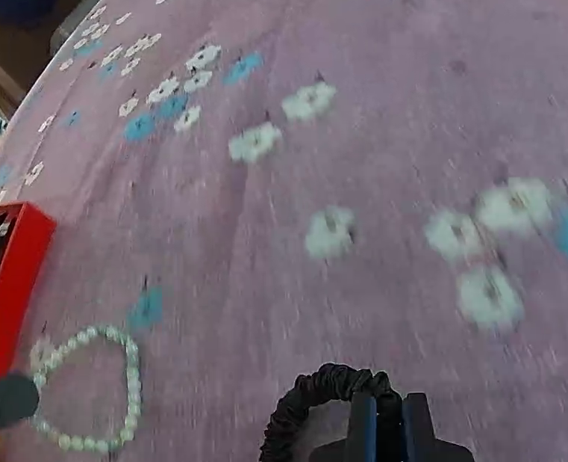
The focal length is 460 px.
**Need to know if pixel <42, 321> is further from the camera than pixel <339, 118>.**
yes

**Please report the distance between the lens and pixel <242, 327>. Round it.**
7 inches

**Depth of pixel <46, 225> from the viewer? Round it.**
11 inches

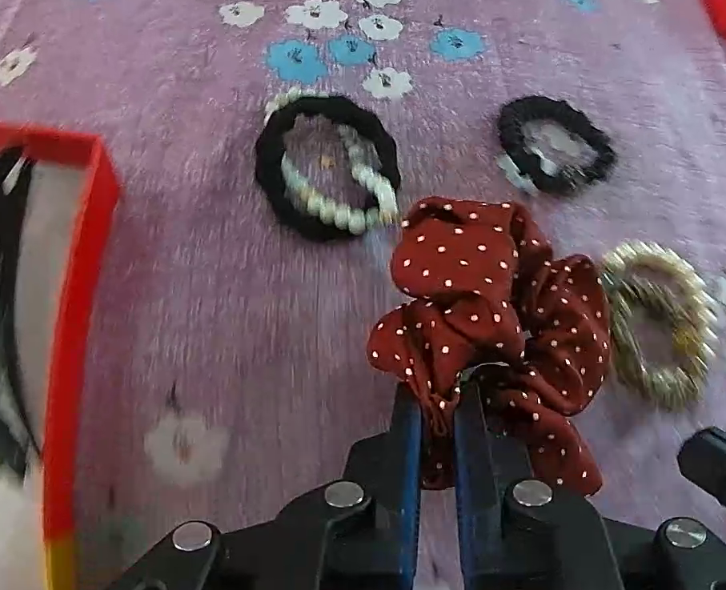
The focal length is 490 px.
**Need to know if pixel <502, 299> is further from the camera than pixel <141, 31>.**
no

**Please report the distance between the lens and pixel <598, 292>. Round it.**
6 inches

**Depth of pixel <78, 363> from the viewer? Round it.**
6 inches

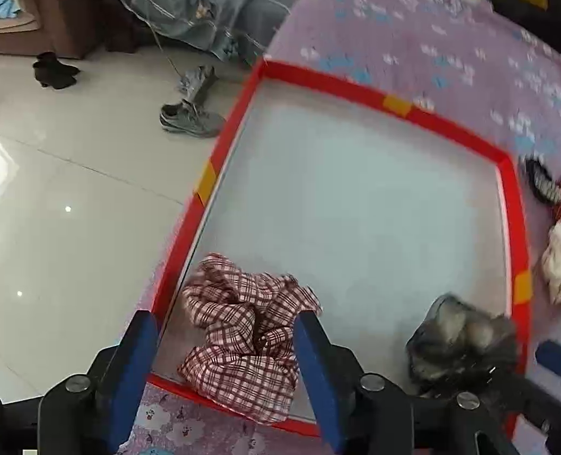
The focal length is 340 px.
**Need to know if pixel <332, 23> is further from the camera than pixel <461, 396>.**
yes

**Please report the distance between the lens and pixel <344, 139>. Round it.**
11 inches

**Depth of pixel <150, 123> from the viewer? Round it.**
49 inches

